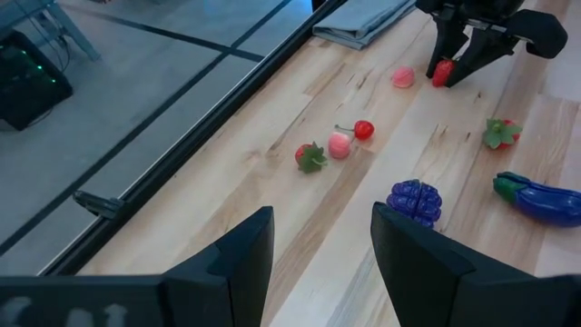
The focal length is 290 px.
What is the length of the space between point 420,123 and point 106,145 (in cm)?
195.1

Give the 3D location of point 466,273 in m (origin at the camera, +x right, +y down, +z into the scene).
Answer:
(0.034, 0.021, 0.058)

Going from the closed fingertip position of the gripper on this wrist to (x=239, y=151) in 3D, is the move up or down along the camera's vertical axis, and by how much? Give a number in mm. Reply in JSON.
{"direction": "up", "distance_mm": 40}

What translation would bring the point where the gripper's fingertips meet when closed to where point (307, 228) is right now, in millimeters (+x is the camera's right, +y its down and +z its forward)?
(5, 48, 211)

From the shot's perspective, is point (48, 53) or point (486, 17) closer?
point (486, 17)

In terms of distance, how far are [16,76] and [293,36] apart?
2.50 m

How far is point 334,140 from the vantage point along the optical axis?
35.8 centimetres

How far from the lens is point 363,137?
371mm

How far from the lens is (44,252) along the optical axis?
1411mm

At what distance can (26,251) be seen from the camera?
1441 mm

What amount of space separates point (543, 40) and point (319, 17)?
0.36m

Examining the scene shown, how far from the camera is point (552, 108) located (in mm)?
354

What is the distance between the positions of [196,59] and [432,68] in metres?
2.14

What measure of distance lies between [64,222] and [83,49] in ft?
5.99

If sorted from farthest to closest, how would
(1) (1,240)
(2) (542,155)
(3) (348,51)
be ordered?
(1) (1,240) → (3) (348,51) → (2) (542,155)

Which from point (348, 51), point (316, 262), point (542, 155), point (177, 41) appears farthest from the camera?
point (177, 41)

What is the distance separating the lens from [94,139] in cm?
187.2

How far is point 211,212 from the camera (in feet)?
1.17

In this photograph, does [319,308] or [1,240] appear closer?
[319,308]

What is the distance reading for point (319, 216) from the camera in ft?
1.07

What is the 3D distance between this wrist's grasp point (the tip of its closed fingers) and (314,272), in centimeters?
20.1

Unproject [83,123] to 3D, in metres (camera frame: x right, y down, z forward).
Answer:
(-1.452, -0.300, 2.010)

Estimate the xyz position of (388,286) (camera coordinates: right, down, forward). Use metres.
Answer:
(0.030, 0.037, 0.091)

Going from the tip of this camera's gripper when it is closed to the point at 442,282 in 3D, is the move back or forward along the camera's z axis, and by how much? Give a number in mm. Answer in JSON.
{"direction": "back", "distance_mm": 47}

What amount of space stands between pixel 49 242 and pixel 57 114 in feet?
3.76

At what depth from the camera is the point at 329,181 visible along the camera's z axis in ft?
1.15

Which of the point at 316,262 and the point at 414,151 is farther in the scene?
the point at 414,151
